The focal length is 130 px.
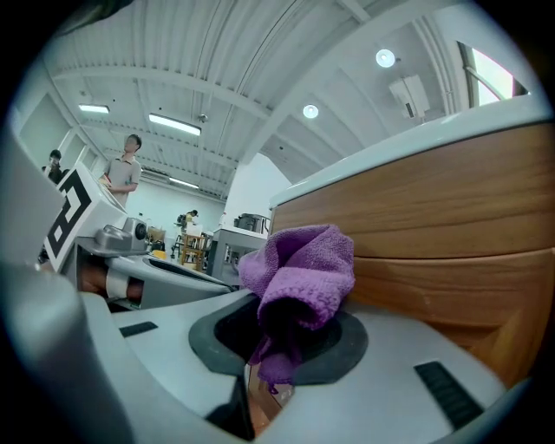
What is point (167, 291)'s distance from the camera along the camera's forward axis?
7.2 cm

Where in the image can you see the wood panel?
(452, 225)

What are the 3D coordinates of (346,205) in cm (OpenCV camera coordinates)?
(5.9, -1.6, 10.8)

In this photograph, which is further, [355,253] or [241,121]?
[241,121]

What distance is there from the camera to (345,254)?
0.08 metres

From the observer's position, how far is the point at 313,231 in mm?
97

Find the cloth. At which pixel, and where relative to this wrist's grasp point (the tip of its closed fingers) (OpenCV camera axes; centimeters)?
(300,278), offset (1.9, -2.2, -3.7)

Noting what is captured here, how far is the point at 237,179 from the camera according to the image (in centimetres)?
311.9

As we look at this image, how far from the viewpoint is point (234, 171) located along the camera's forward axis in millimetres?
3655

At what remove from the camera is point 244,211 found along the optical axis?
3.26 m

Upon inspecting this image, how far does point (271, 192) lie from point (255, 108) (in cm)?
253.3

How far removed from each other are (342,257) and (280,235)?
0.05 metres

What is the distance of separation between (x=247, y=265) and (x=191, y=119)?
324.4 centimetres

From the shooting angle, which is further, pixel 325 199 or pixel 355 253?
pixel 325 199

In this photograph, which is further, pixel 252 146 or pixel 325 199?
pixel 252 146

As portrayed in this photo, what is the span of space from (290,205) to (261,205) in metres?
3.60

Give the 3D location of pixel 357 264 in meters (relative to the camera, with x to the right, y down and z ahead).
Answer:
(0.058, 0.031, 0.087)

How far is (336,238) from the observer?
87 mm

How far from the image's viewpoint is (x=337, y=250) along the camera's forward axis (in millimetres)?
81
